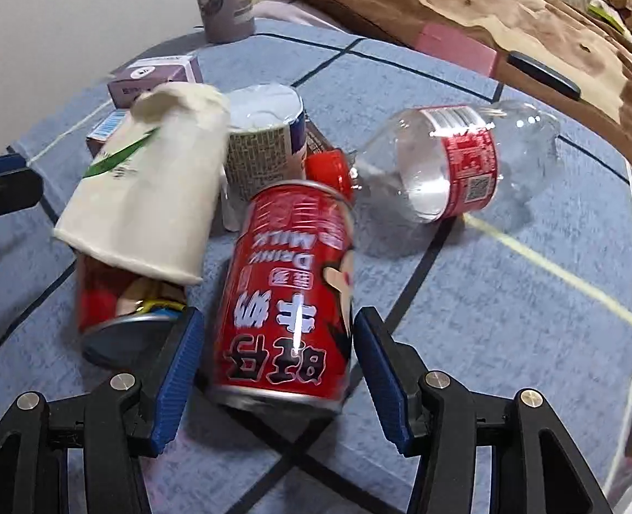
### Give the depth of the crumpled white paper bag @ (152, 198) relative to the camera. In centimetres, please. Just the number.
10.3

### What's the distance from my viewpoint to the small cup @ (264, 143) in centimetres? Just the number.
14.7

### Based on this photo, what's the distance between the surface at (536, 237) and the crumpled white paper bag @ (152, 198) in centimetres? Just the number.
20.5

